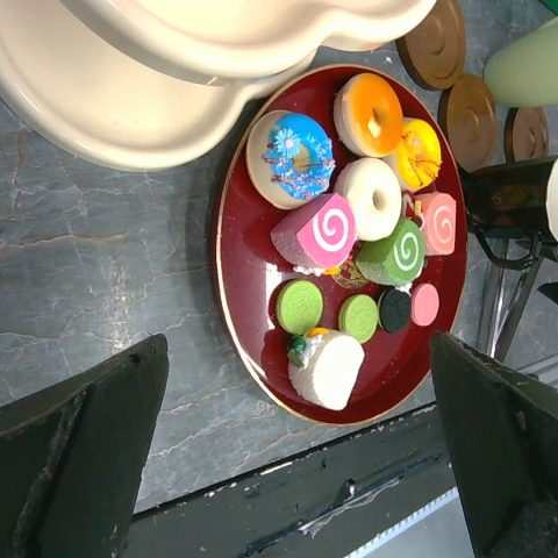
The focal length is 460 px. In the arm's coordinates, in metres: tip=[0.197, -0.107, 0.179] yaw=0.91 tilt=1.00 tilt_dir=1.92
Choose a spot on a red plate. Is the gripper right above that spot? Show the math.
Red plate: at (251, 270)
Where the gripper would land: (121, 296)
Error right in the image ≈ 0.094 m
Error up in the image ≈ 0.014 m
Image right, in the arm's axes = (cos(yaw), sin(yaw)) = (cos(0.91), sin(0.91)) = (0.614, 0.790)
Image up, in the arm's axes = (-sin(yaw), cos(yaw)) = (-0.790, 0.614)
Move = error right × image right + error up × image up = 0.094 × (0.614, 0.790) + 0.014 × (-0.790, 0.614) = (0.047, 0.083) m
Goal = tip + move = (0.197, -0.107) + (0.047, 0.083) = (0.244, -0.024) m
Length of the move = √(0.047² + 0.083²) = 0.095 m
Lined up (within 0.02 m)? 0.095 ≥ 0.02, so no
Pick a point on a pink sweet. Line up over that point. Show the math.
Pink sweet: at (315, 237)
Where the gripper would land: (121, 296)
Error right in the image ≈ 0.127 m
Error up in the image ≈ 0.038 m
Image right, in the arm's axes = (cos(yaw), sin(yaw)) = (cos(0.91), sin(0.91)) = (0.614, 0.790)
Image up, in the arm's axes = (-sin(yaw), cos(yaw)) = (-0.790, 0.614)
Move = error right × image right + error up × image up = 0.127 × (0.614, 0.790) + 0.038 × (-0.790, 0.614) = (0.048, 0.124) m
Goal = tip + move = (0.197, -0.107) + (0.048, 0.124) = (0.245, 0.017) m
Length of the move = √(0.048² + 0.124²) = 0.133 m
Lined up to begin with (within 0.02 m)? 0.133 ≥ 0.02, so no
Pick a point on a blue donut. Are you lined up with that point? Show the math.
Blue donut: at (294, 130)
Where the gripper would land: (121, 296)
Error right in the image ≈ 0.107 m
Error up in the image ≈ 0.111 m
Image right, in the arm's axes = (cos(yaw), sin(yaw)) = (cos(0.91), sin(0.91)) = (0.614, 0.790)
Image up, in the arm's axes = (-sin(yaw), cos(yaw)) = (-0.790, 0.614)
Move = error right × image right + error up × image up = 0.107 × (0.614, 0.790) + 0.111 × (-0.790, 0.614) = (-0.022, 0.153) m
Goal = tip + move = (0.197, -0.107) + (-0.022, 0.153) = (0.175, 0.046) m
Length of the move = √((-0.022)² + 0.153²) = 0.155 m
Lined up (within 0.02 m)? 0.155 ≥ 0.02, so no
